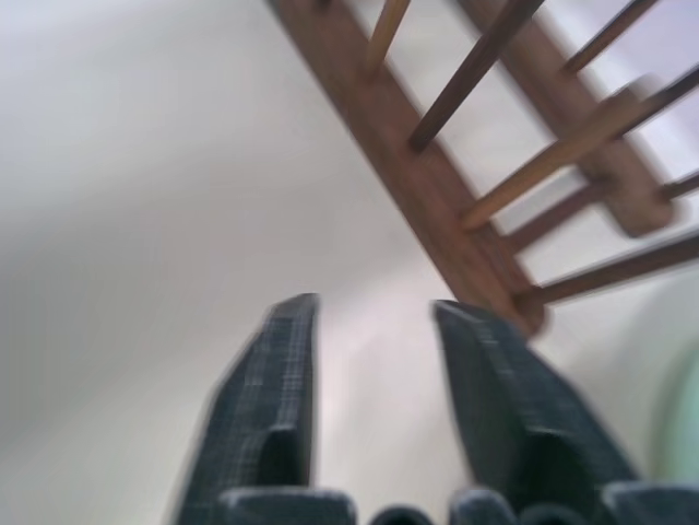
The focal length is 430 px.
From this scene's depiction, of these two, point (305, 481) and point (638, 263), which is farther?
point (638, 263)

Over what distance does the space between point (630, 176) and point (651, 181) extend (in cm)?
1.1

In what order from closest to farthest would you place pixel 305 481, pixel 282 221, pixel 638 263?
1. pixel 305 481
2. pixel 638 263
3. pixel 282 221

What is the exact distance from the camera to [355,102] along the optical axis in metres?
0.185

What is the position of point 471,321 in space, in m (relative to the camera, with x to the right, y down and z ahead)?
(0.024, 0.011, 0.082)

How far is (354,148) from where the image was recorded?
0.637 feet

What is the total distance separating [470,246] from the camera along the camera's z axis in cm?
17.6

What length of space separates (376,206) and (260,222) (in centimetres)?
5.1

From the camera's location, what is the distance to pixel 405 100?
18.8cm

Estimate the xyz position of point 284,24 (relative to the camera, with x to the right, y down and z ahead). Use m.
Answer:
(-0.027, -0.110, 0.199)

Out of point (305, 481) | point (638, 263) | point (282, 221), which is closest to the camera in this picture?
point (305, 481)

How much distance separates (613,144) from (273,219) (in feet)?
0.548

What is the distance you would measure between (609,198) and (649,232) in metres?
0.025

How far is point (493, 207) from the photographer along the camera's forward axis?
160mm

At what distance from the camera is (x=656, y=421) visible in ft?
0.621

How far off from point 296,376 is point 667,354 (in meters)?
0.209

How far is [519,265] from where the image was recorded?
0.580 ft

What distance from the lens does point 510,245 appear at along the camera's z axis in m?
0.179

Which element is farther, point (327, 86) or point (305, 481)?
point (327, 86)

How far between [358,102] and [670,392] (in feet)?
0.622

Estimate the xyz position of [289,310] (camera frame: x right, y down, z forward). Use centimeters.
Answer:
(-1.0, 0.9, 8.5)

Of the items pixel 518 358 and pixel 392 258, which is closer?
pixel 518 358

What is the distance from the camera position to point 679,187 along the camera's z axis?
193 millimetres
